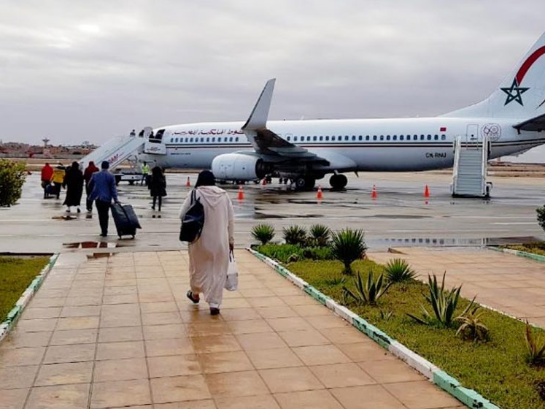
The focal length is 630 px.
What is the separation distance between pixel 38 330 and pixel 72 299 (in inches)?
54.6

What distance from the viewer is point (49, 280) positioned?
28.9ft

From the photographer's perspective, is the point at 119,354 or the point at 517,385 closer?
the point at 517,385

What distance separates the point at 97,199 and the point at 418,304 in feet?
29.2

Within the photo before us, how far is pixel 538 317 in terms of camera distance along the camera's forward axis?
6.94 metres

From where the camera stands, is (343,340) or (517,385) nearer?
(517,385)

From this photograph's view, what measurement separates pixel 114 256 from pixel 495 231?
368 inches

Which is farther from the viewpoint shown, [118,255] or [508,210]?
[508,210]

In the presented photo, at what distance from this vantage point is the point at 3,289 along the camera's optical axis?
7.92 m

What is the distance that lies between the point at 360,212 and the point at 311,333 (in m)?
14.3

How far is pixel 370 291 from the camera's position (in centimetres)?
719

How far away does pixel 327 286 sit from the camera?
814 centimetres

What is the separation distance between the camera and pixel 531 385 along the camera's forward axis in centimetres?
463

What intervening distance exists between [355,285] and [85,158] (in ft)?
102

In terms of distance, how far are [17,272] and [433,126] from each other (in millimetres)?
24065

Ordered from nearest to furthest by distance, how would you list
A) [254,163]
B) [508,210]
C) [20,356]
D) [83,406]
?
[83,406] → [20,356] → [508,210] → [254,163]

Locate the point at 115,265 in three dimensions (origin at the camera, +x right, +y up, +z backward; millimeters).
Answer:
(-2491, -968, -10095)

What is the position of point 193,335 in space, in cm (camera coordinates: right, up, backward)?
(-77, -128, -621)

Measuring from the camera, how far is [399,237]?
1415 centimetres

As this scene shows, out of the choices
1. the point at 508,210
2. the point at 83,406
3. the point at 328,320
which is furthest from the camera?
the point at 508,210

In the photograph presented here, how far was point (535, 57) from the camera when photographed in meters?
28.4

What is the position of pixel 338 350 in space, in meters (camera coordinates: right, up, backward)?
(0.60, -1.31, -5.67)

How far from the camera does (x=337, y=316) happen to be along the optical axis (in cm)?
691
